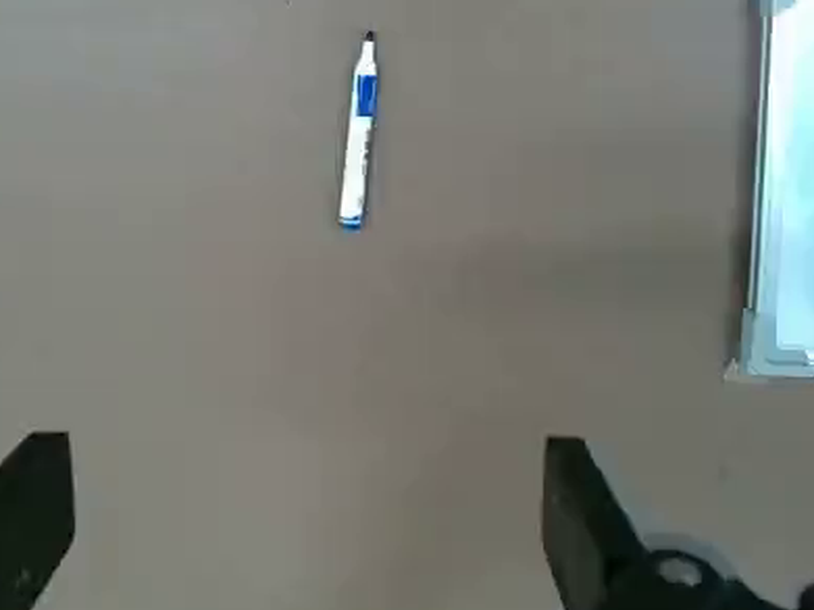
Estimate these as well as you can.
Along the approach axis only, how far from the fingertips to the marker (cm)?
41.1 cm
Find the gripper displacement, left-right and up-down in the camera view, that aligns it with the marker. Use cm.
Right by 0.7 cm, up by 7.2 cm
